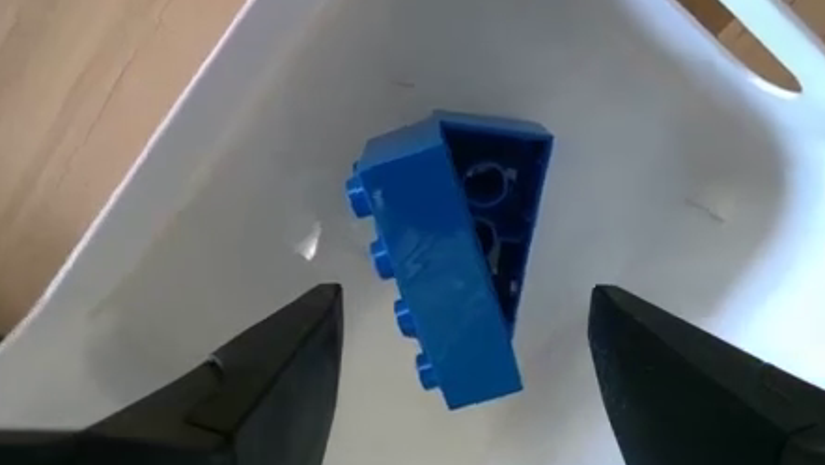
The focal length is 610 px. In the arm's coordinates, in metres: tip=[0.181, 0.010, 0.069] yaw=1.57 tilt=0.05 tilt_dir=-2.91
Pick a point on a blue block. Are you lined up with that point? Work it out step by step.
Blue block: at (454, 258)
Going straight down, the gripper lands at: (467, 258)
Offset right in the picture: about -0.003 m
Offset up in the picture: about 0.000 m
Picture right, in the arm's axes = (cos(yaw), sin(yaw)) = (cos(1.57), sin(1.57)) = (0.001, 1.000)
Picture up, in the arm's axes = (-sin(yaw), cos(yaw)) = (-1.000, 0.001)
Move = offset right * picture right + offset up * picture up = -0.003 * (0.001, 1.000) + 0.000 * (-1.000, 0.001) = (0.000, -0.003) m
Goal = tip + move = (0.181, 0.010) + (0.000, -0.003) = (0.181, 0.007) m
Length of the move = sqrt(0.000^2 + (-0.003)^2) = 0.003 m
Lined up (within 0.02 m)? 0.003 < 0.02, so yes
